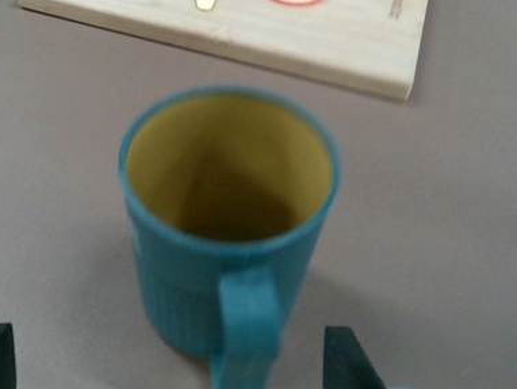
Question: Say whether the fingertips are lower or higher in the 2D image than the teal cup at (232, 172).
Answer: lower

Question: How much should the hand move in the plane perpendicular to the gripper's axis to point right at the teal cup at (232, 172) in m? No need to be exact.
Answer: right 0.02; up 0.05

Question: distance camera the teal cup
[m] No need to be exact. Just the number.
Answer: 0.25

